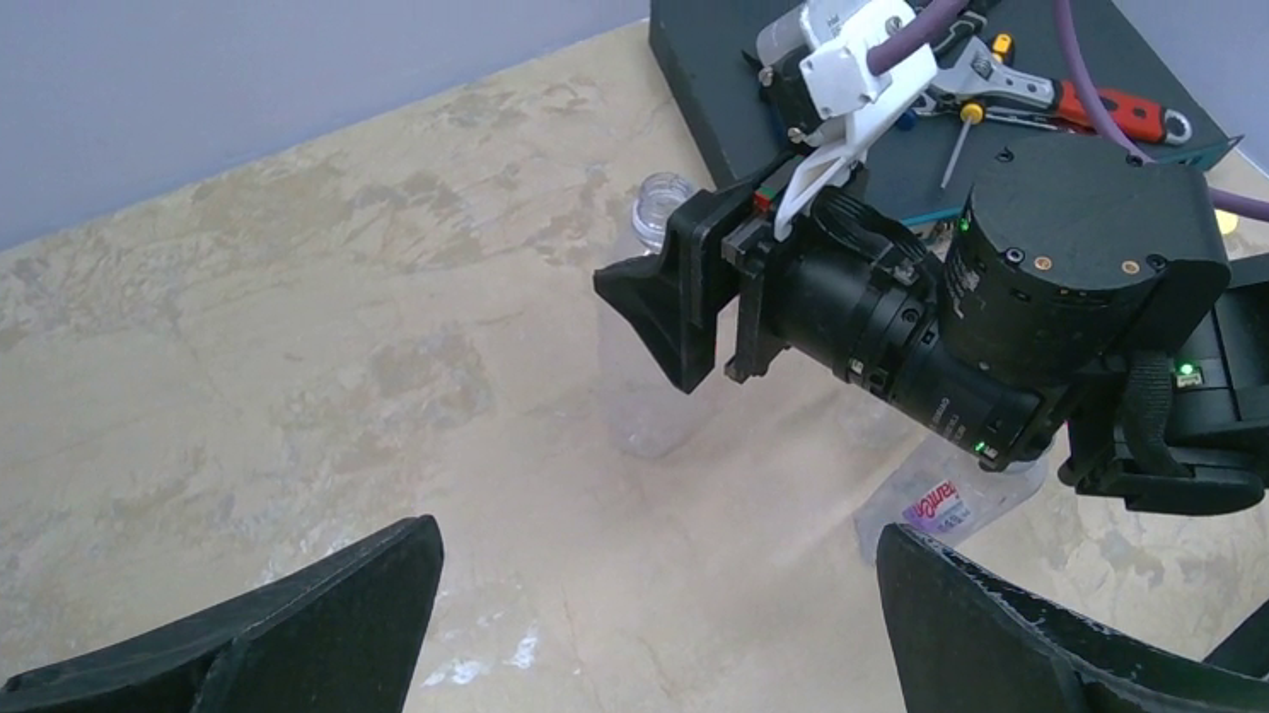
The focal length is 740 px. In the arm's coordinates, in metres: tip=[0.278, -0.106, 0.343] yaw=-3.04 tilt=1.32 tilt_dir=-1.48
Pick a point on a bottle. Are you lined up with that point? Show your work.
Bottle: pixel (942, 495)
Spot straight below the gripper: (640, 705)
Error right in the picture ≈ 0.152 m
Error up in the picture ≈ 0.091 m
Picture right, in the arm's axes = (cos(yaw), sin(yaw)) = (cos(-3.04), sin(-3.04)) = (-0.995, -0.101)
Picture up, in the arm's axes = (-sin(yaw), cos(yaw)) = (0.101, -0.995)
Move = error right × picture right + error up × picture up = 0.152 × (-0.995, -0.101) + 0.091 × (0.101, -0.995) = (-0.142, -0.106) m
Goal = tip + move = (0.278, -0.106) + (-0.142, -0.106) = (0.136, -0.212) m
Length of the move = √((-0.142)² + (-0.106)²) = 0.177 m
Lined up (within 0.02 m)? 0.177 ≥ 0.02, so no
